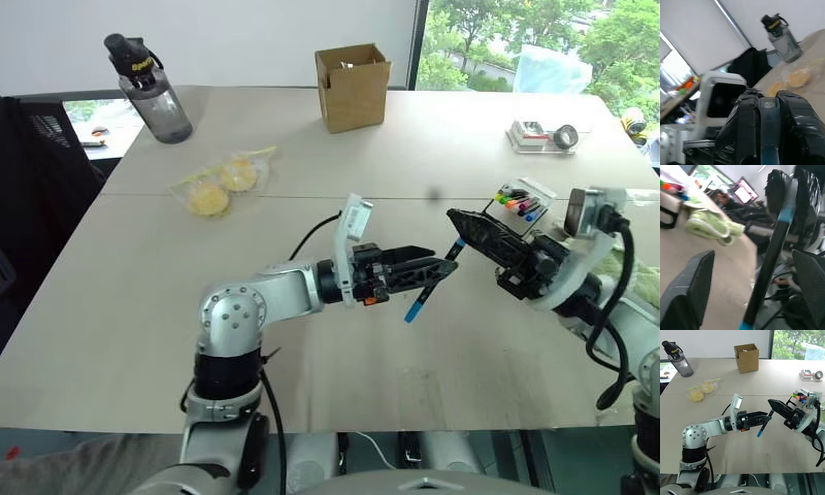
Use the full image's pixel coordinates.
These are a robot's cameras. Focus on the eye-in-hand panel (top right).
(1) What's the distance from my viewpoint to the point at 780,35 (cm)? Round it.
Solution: 69 cm
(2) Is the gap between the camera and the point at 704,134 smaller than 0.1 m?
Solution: no
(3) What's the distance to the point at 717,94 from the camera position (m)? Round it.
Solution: 0.19 m
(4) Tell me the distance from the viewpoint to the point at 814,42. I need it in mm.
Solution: 711 mm
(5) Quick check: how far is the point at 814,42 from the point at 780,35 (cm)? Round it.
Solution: 14 cm
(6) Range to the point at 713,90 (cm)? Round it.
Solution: 19 cm
